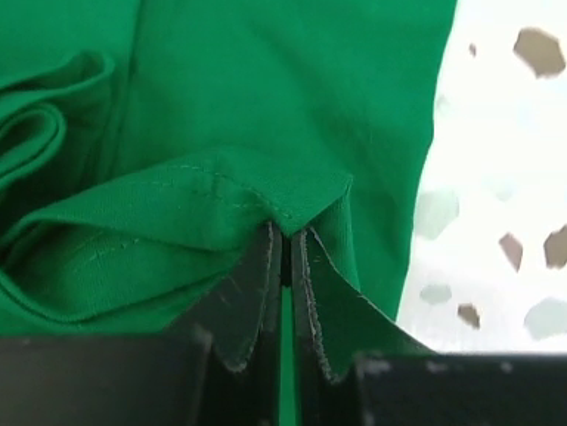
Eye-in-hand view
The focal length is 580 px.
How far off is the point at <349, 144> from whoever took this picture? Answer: 19 cm
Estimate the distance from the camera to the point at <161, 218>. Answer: 15 cm
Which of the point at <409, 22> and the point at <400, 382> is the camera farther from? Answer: The point at <409, 22>
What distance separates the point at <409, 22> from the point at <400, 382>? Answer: 18 cm
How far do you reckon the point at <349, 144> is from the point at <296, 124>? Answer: 2 cm
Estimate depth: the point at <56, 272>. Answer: 16 cm
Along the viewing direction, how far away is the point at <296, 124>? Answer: 20 cm
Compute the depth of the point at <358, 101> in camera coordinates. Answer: 19 cm
